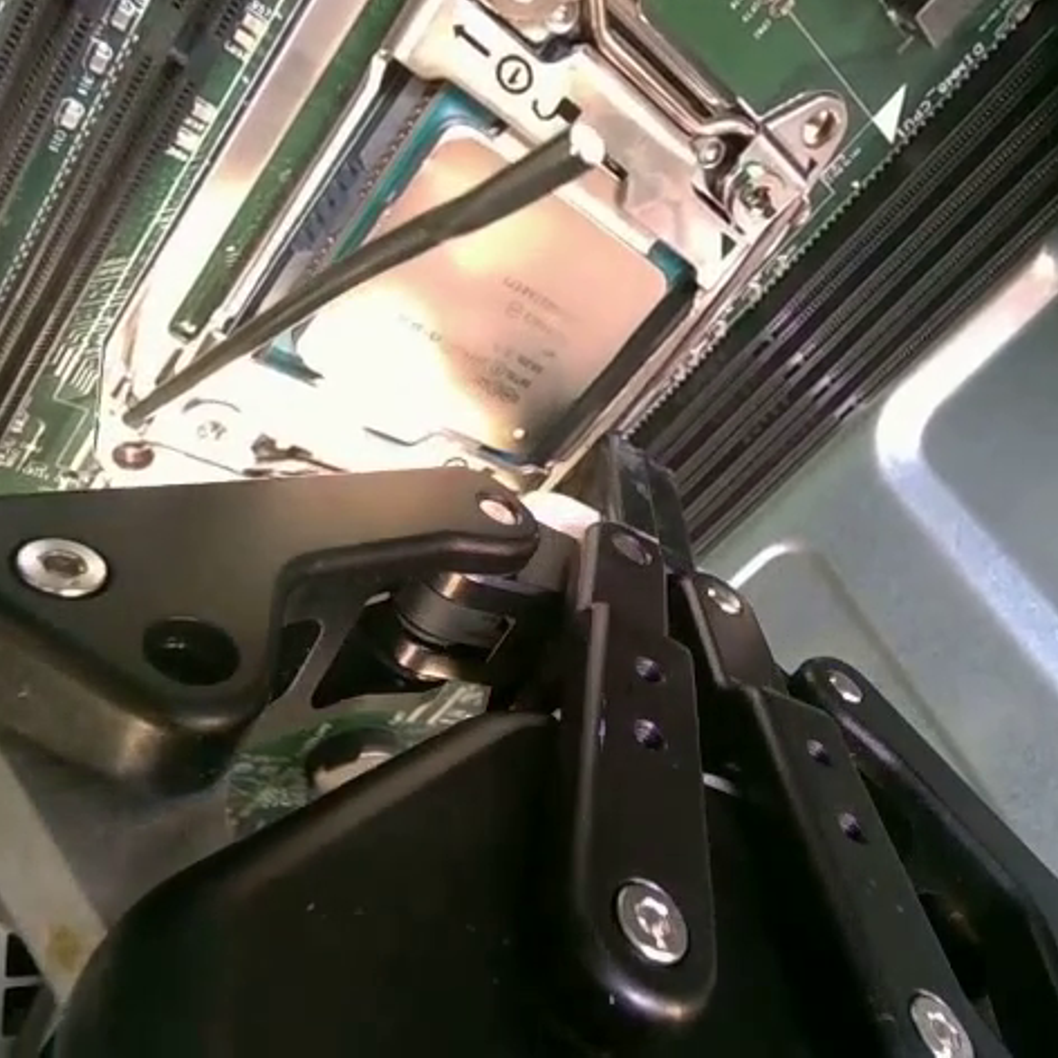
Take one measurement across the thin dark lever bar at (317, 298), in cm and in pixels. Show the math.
Actual size ≈ 7.0 cm
Endpoints: (131, 405), (592, 142)
Apparent size = √((592 - 131)² + (405 - 142)²) = 531 px
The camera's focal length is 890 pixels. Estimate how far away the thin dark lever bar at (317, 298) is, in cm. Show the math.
Depth = focal length × actual size / apparent size = 890 × 7.0 / 531 = 11.7 cm
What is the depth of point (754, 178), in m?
0.124
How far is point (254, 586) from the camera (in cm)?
7.8
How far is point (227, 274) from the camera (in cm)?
10.9
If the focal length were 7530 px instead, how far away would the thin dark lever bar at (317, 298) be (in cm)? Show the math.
Depth = focal length × actual size / apparent size = 7530 × 7.0 / 531 = 99.3 cm
